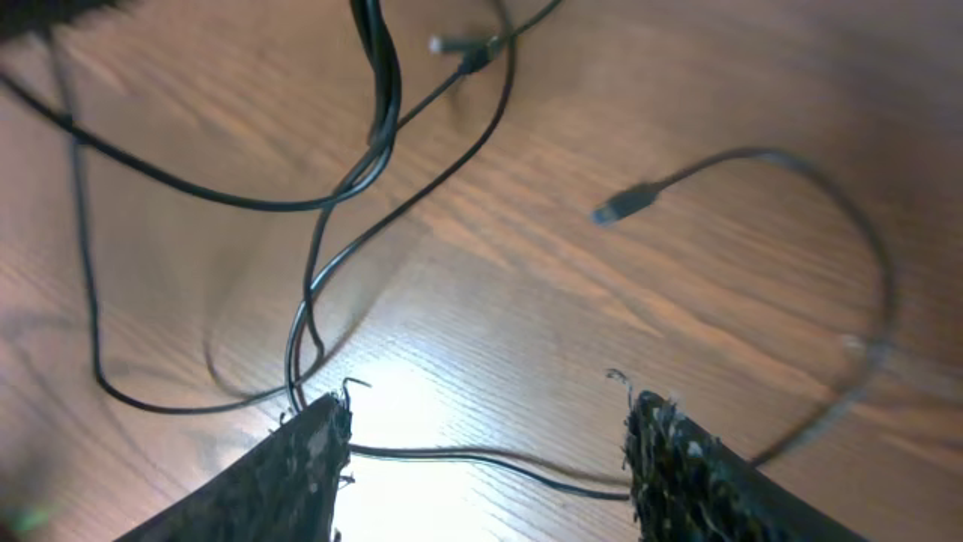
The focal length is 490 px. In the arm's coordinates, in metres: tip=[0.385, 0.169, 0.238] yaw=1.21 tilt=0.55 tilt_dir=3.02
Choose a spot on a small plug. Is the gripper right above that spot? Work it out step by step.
Small plug: at (634, 197)
Going straight down, the gripper lands at: (529, 358)
Offset right in the image ≈ 0.070 m
Offset up in the image ≈ 0.108 m
Image right, in the arm's axes = (cos(yaw), sin(yaw)) = (cos(1.21), sin(1.21)) = (0.353, 0.936)
Image up, in the arm's axes = (-sin(yaw), cos(yaw)) = (-0.936, 0.353)
Move = offset right × image right + offset up × image up = 0.070 × (0.353, 0.936) + 0.108 × (-0.936, 0.353) = (-0.076, 0.104) m
Target = tip + move = (0.385, 0.169) + (-0.076, 0.104) = (0.309, 0.273) m
Length of the move = √((-0.076)² + 0.104²) = 0.129 m
Lined up (within 0.02 m)? 0.129 ≥ 0.02, so no
